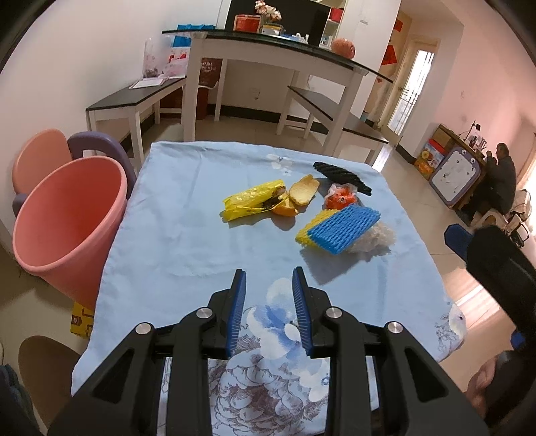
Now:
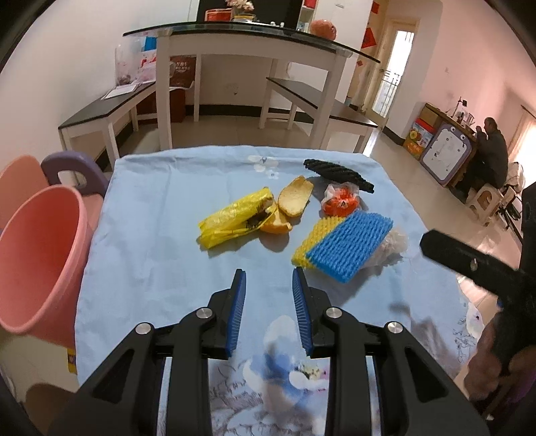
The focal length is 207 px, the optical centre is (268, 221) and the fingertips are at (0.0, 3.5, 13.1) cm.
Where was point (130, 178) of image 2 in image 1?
[165, 160]
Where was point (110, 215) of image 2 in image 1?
[146, 186]
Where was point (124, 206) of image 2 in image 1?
[159, 181]
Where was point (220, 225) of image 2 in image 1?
[241, 202]
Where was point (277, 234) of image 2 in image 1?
[286, 217]
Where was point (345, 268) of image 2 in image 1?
[337, 242]
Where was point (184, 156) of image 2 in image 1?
[213, 148]
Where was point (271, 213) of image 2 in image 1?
[282, 199]
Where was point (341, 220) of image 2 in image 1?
[339, 210]
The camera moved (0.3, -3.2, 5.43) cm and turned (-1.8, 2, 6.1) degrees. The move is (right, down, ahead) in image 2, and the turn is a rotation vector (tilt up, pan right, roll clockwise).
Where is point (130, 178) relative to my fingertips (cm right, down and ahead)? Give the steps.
Match in image 1: (165, 160)
Lens distortion: too large to triangulate
Depth by eye ≈ 25.2 cm
Right of the camera ≈ -20.6 cm
Down from the camera ≈ -6.4 cm
From the fingertips = (right, down, depth) - fingertips = (-20.6, -6.4, 25.2) - (0.0, 3.5, 13.1) = (-20.6, -9.9, 12.1) cm
Is that point where the fingertips would close? no
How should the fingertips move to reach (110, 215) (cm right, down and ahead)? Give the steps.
Match in image 1: (146, 186)
Lens distortion: too large to triangulate
Depth by eye ≈ 20.1 cm
Right of the camera ≈ -19.7 cm
Down from the camera ≈ -0.7 cm
From the fingertips = (right, down, depth) - fingertips = (-19.7, -0.7, 20.1) - (0.0, 3.5, 13.1) = (-19.7, -4.2, 7.0) cm
Is that point where the fingertips would close? no
